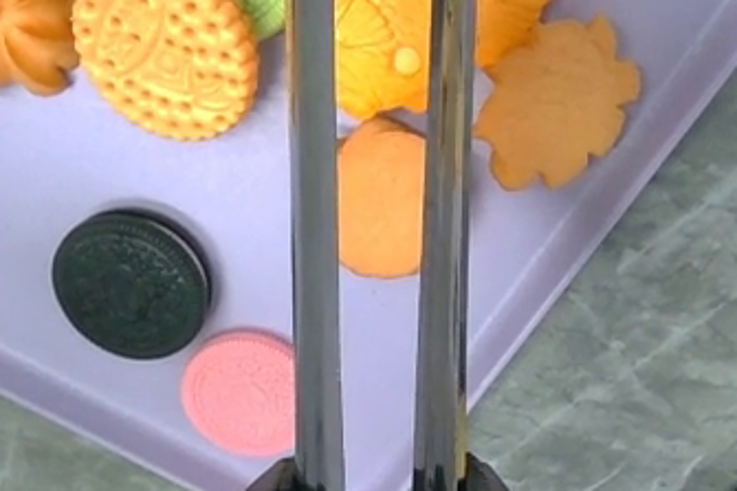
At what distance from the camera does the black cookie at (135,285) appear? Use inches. It's 9.9 in away.
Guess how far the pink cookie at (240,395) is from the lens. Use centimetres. I'd say 27.6 cm.
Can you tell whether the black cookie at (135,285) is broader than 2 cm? Yes.
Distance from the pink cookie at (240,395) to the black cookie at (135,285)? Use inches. 1.9 in or so.
